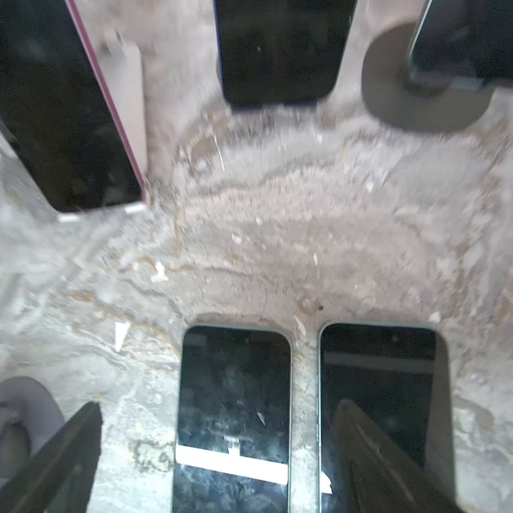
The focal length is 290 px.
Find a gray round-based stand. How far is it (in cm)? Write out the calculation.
Pixel: (410, 108)
Edges: (367, 49), (464, 127)
Span in pixels = √((464 − 367)² + (127 − 49)²) = 124 px
True span ≈ 8.3 cm
Distance = focal length × true span / span in pixels = 290 × 8.3 / 124 = 19.4 cm
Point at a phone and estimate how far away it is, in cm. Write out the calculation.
Pixel: (232, 450)
Edges: (177, 419), (289, 421)
Span in pixels = √((289 − 177)² + (421 − 419)²) = 112 px
True span ≈ 7.0 cm
Distance = focal length × true span / span in pixels = 290 × 7.0 / 112 = 18.1 cm
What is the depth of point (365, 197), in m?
0.194
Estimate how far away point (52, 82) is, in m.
0.153
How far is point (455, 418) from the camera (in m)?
0.168
